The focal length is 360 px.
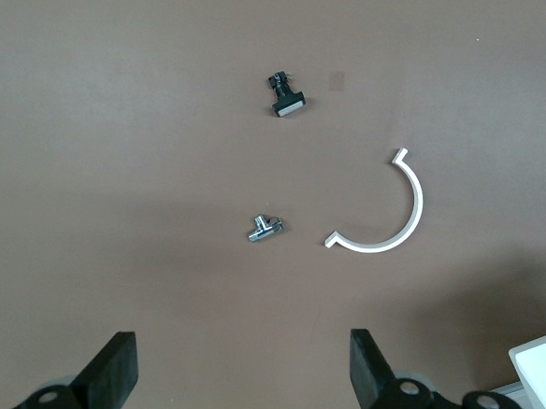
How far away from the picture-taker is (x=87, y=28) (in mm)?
592

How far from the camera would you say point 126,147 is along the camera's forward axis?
61.2cm

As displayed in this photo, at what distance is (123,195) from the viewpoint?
624mm

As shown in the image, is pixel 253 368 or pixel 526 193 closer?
pixel 526 193

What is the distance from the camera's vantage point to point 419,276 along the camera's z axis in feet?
1.94

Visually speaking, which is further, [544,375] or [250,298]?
[250,298]

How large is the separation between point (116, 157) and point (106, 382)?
0.56 meters

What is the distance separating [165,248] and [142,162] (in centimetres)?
15.3

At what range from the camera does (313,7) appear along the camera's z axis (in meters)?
0.55

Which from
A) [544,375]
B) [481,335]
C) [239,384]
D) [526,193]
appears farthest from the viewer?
[239,384]

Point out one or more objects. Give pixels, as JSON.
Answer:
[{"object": "half ring", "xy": [407, 232]}]

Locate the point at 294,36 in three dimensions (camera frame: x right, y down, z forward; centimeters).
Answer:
(3.4, -26.2, 56.2)

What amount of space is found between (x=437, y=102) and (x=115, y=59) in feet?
1.71

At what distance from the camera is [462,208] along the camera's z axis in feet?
1.87

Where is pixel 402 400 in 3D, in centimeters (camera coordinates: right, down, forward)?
(3.6, 5.4, 10.0)

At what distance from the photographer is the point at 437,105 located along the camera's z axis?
554 mm

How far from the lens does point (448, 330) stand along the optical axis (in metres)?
0.60

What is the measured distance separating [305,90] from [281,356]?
1.483 ft
